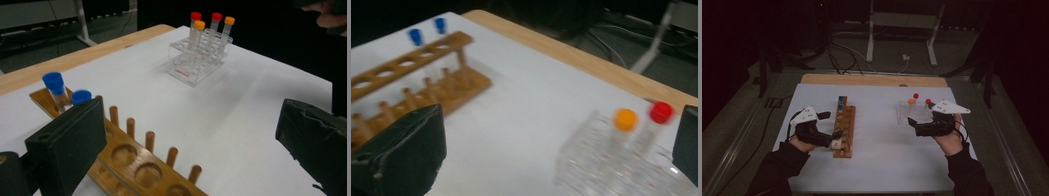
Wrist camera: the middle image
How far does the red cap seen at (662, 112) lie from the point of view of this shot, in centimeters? 20.4
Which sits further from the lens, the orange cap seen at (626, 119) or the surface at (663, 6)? surface at (663, 6)
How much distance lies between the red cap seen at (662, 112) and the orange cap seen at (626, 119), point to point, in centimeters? 3.2
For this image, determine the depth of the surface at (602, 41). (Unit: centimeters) 177.3
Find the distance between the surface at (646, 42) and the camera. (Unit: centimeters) 177.4
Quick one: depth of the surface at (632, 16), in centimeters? 202.3
